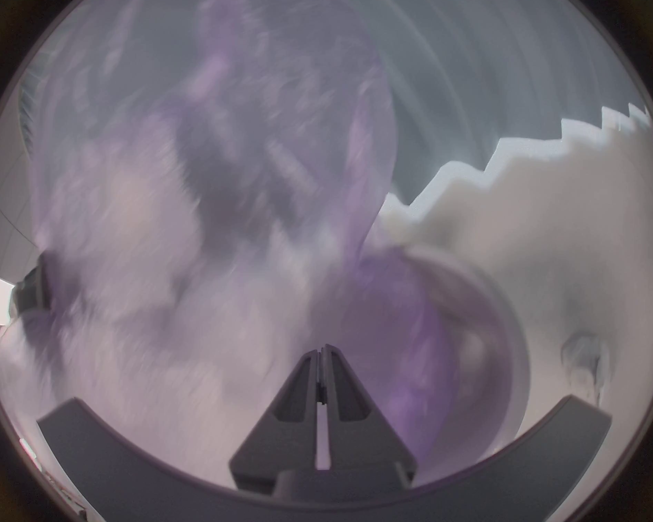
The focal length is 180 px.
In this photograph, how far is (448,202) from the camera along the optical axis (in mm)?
372

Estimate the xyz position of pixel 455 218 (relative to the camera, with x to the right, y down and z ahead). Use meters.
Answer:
(0.293, -0.096, 0.346)

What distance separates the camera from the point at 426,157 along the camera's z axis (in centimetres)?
36.4

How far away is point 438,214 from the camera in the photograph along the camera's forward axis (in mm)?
382

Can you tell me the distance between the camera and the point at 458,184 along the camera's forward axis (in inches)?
14.32

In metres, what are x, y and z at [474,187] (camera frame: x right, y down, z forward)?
(0.351, -0.175, 0.331)

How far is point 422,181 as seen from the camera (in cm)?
39.4

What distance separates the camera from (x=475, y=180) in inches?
12.99

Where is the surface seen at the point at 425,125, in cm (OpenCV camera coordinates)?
(22.1, -30.2, 30.9)

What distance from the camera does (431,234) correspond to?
0.375 metres

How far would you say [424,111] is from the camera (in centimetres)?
28.0

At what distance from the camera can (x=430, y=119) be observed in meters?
0.289

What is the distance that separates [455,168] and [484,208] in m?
0.141
